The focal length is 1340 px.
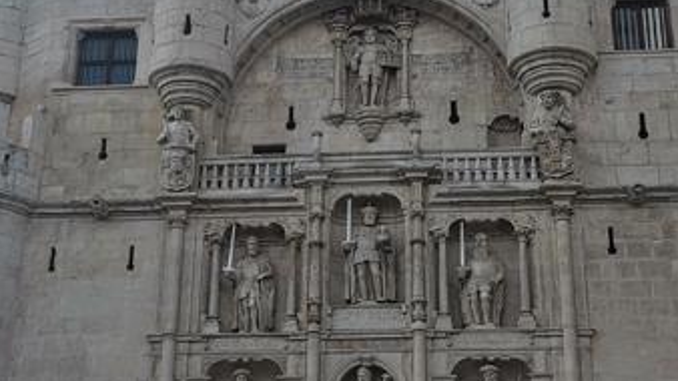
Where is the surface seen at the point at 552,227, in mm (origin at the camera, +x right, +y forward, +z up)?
(4189, 26244, -726)

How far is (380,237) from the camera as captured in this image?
26.4 metres

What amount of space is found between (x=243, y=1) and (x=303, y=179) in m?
4.85

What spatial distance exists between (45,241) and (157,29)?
516cm

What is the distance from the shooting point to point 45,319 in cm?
2651

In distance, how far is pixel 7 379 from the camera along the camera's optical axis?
1026 inches

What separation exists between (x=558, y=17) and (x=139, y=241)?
9.73 meters

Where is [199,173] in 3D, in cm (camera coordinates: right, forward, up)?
(-286, 2748, 35)

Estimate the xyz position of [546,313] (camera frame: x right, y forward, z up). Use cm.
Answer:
(397, 2562, -235)

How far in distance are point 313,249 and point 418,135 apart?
10.5ft

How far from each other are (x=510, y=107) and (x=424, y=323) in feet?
18.1

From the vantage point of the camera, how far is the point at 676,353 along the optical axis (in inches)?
986

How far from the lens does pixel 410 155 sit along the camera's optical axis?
2699 centimetres

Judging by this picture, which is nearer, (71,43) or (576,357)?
(576,357)

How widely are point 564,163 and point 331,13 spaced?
6393 mm

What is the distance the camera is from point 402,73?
1128 inches

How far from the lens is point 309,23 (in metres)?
29.5

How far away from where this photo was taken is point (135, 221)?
89.3ft

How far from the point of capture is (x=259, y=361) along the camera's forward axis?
25993 millimetres
